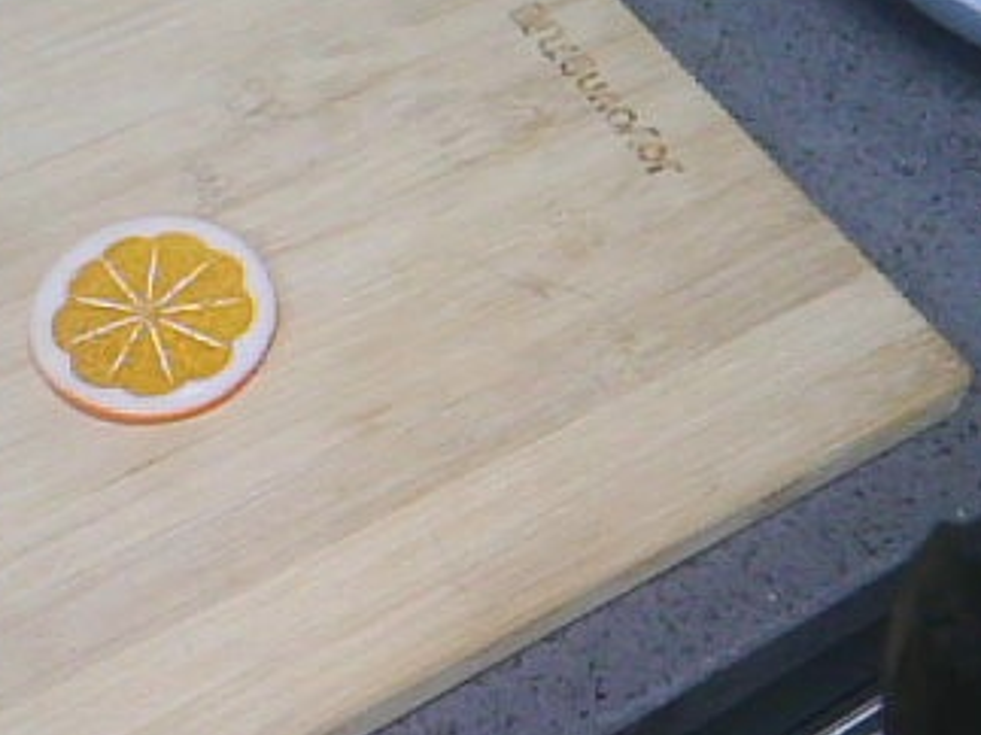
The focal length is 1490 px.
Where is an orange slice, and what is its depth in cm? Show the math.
Position in the image: (153, 323)
Edge pixels: (31, 318), (274, 318)
Span in the image = 274 − 31 = 243 px
Real span ≈ 5.6 cm
Depth = focal length × real span ÷ span in the image = 1490 × 5.6 ÷ 243 = 34.3 cm
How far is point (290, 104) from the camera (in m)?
0.390
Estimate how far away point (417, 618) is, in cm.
31.0
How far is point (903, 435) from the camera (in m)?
0.340
